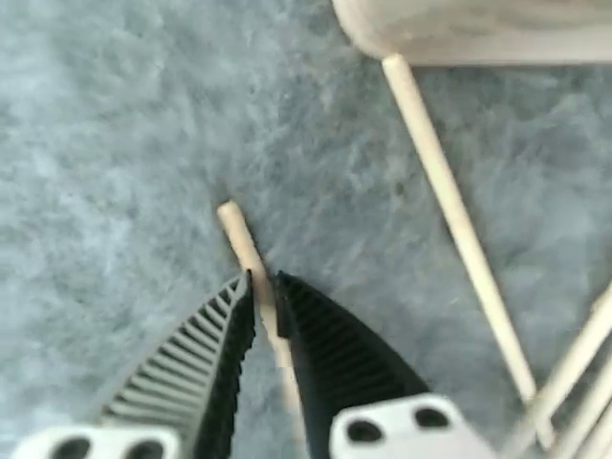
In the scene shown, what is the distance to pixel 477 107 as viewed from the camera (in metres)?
0.111

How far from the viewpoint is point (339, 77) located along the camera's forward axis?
0.107m

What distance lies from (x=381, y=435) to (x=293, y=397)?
0.063 meters

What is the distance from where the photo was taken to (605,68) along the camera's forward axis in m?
0.110

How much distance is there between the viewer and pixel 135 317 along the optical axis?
0.120 meters

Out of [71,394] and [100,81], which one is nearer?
[100,81]

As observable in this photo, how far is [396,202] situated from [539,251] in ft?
0.144

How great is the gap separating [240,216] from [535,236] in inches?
3.21

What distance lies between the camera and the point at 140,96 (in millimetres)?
105

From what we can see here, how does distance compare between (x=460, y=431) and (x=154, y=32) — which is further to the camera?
(x=154, y=32)

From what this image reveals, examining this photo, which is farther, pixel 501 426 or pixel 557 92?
pixel 501 426

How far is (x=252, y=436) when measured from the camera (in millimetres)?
133

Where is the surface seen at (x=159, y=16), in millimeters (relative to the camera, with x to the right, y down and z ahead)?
(-34, -50, 101)

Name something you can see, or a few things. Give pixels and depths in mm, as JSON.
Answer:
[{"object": "single chopstick", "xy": [237, 229], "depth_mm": 115}]

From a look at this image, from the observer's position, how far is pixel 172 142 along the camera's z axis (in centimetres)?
10.9

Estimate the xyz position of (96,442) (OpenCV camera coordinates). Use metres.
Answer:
(-0.034, 0.034, 0.070)

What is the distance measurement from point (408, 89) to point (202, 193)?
0.059 meters

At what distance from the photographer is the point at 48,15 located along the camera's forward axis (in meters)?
0.100
